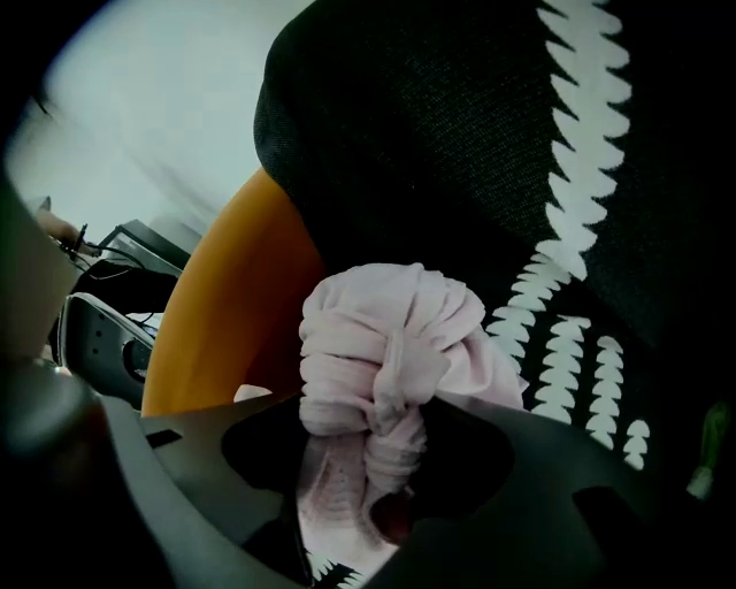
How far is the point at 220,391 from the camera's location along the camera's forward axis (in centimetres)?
12.2

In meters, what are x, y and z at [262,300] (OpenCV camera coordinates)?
(-0.095, 0.004, 0.142)

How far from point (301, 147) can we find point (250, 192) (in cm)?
6.0

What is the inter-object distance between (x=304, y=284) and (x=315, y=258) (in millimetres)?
29

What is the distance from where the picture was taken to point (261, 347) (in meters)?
0.15

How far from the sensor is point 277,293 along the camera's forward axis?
150 mm

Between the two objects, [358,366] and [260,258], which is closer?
[358,366]

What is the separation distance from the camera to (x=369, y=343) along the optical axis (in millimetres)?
79

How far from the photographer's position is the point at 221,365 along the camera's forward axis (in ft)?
0.40

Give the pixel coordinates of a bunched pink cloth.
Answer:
(386,346)

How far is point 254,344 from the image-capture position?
14.2cm

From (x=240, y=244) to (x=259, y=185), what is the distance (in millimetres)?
57

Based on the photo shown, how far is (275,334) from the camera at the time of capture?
155 mm

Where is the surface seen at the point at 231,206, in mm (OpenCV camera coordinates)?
(-124, -81, 123)

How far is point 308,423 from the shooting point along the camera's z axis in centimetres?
6.4

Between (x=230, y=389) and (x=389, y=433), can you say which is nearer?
(x=389, y=433)

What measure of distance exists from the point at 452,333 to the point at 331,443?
8.2cm

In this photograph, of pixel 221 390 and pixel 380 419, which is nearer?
pixel 380 419
